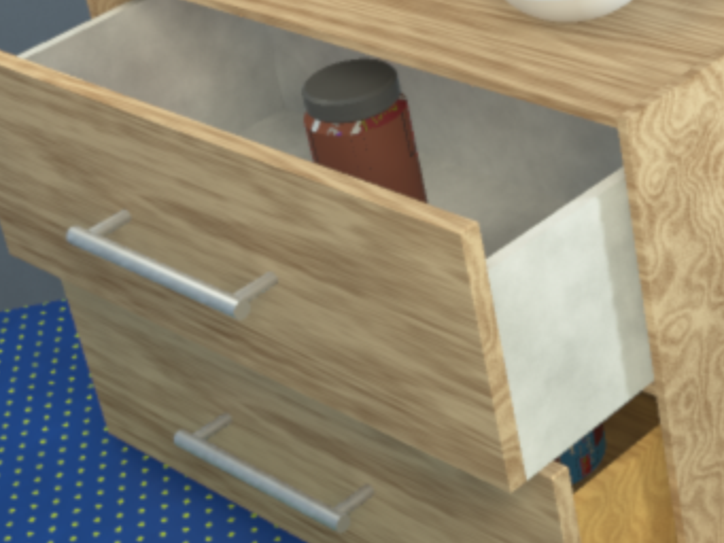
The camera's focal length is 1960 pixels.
Q1. Between the spot at [391, 469] and the spot at [183, 102], which is nearer the lens?
A1. The spot at [391, 469].

Q2. Estimate the distance between the camera and the spot at [88, 404]. Measure in m.
A2. 1.448 metres.

Q3. Which of these two is further from the camera: the spot at [52, 512], the spot at [686, 56]?
A3. The spot at [52, 512].

Q4. distance between the spot at [519, 531] and the spot at [183, 102] in m?
A4. 0.438 metres.

